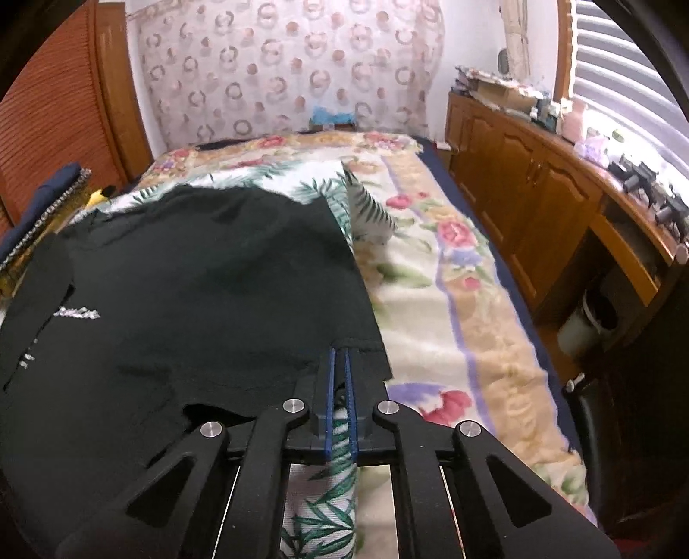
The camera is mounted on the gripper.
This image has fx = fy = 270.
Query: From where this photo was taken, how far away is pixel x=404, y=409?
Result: Looks like 2.9 in.
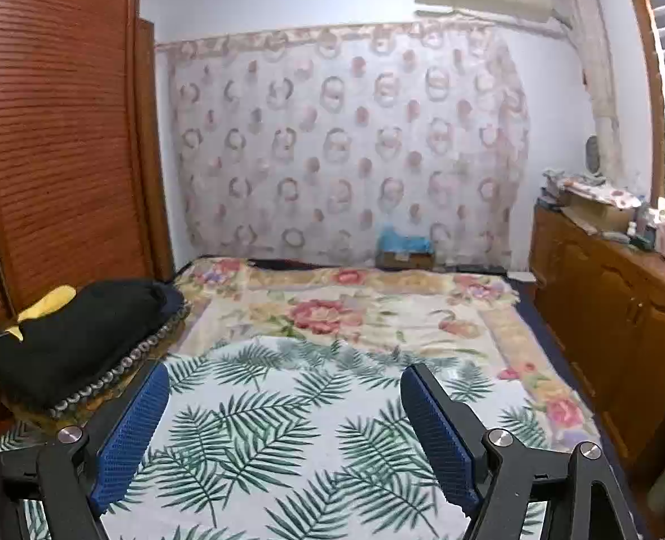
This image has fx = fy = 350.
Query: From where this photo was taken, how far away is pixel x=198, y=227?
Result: Looks like 88.2 in.
